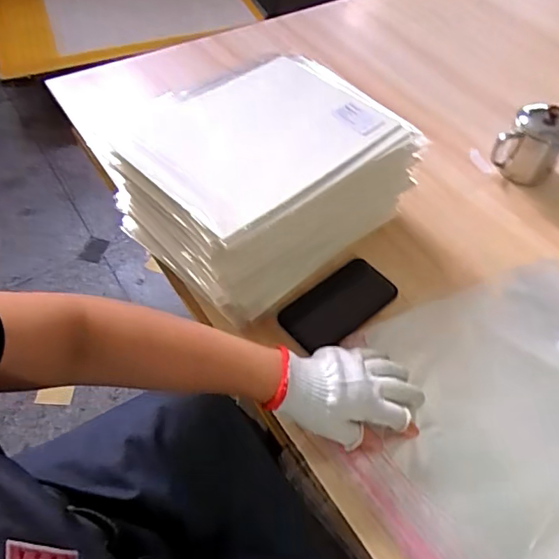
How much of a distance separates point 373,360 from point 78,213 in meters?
1.484

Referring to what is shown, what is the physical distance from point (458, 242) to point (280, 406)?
1.261ft

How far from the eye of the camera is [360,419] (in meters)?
0.506

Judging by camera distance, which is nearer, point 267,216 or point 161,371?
point 161,371

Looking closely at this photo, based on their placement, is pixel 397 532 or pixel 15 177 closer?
pixel 397 532

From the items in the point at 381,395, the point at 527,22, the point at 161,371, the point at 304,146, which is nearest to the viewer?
the point at 161,371

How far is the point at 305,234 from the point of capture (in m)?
0.580

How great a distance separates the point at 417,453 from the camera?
53.2 centimetres

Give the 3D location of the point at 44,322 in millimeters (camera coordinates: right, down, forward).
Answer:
(-186, 34, 403)

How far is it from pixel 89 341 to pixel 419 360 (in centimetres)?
36.8

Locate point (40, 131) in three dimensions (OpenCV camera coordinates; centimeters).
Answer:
(-90.5, -55.9, 193.0)

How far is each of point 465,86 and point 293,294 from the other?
0.780m

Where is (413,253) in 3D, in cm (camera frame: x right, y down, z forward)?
(18.2, -3.5, 69.5)

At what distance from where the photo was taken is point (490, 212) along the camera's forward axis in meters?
0.762

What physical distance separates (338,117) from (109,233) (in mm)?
1268

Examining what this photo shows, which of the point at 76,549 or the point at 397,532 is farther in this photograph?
the point at 397,532

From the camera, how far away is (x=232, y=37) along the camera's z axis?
3.392 ft

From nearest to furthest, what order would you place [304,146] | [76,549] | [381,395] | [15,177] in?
[76,549]
[381,395]
[304,146]
[15,177]

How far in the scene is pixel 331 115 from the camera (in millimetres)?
625

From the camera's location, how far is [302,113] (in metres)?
0.619

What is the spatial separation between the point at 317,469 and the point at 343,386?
0.327 feet

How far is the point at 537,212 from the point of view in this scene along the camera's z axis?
76.6cm

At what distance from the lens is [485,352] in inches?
23.72
